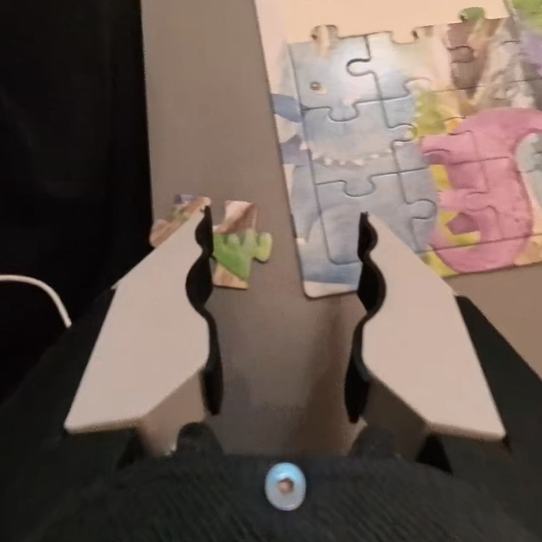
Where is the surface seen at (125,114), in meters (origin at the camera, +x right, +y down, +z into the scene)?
(-0.081, -0.089, 0.196)

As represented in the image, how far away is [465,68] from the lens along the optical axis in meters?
0.194

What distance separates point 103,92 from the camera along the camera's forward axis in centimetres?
18.6

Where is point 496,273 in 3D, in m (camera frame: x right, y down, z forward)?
(0.119, 0.001, 0.178)

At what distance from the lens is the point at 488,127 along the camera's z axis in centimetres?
18.8

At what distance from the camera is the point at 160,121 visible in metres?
0.196

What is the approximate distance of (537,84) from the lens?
19.1cm

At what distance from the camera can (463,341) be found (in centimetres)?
7.6

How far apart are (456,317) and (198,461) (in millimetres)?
64

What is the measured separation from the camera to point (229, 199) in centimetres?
18.9

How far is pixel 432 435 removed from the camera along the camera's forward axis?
6.3 cm

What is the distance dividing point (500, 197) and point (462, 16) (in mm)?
118

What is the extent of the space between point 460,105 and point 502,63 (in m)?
0.040

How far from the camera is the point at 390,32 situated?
19.8 cm

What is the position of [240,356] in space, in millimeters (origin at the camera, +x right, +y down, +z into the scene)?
(-14, 41, 178)
